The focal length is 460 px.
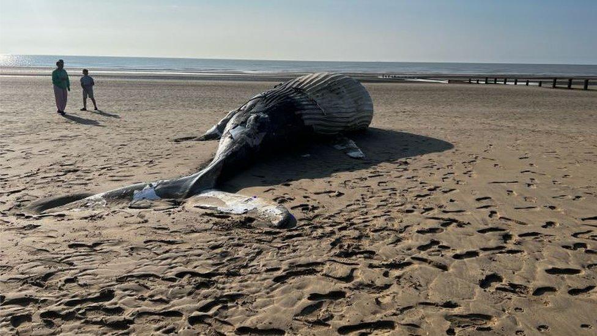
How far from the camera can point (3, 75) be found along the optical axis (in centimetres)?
4209

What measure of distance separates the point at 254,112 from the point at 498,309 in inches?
217

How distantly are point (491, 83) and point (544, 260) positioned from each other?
3528 cm

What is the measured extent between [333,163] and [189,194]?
8.92 feet

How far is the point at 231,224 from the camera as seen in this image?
4.77 metres

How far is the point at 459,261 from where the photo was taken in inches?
156

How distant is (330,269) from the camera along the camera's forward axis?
383 centimetres

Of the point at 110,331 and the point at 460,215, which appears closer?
the point at 110,331

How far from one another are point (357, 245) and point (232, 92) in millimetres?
21540

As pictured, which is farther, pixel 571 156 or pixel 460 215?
pixel 571 156

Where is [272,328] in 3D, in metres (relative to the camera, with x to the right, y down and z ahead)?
(-0.17, 1.08, 3.06)

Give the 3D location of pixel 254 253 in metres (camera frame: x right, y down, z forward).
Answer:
(-0.40, 0.77, 4.12)

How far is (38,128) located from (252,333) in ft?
34.1

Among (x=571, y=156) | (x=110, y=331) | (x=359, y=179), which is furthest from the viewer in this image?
(x=571, y=156)

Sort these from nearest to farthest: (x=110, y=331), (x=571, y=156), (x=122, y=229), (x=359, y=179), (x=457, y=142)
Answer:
(x=110, y=331), (x=122, y=229), (x=359, y=179), (x=571, y=156), (x=457, y=142)

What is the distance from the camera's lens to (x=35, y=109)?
51.7ft

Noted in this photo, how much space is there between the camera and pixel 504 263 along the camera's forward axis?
393 cm

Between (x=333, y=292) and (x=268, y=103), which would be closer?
(x=333, y=292)

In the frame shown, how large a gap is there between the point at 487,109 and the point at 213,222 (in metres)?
14.4

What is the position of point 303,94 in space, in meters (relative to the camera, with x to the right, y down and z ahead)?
(0.09, -1.39, 8.63)

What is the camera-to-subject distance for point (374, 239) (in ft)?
14.5

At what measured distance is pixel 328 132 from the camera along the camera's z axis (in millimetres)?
8750

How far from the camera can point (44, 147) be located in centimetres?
880
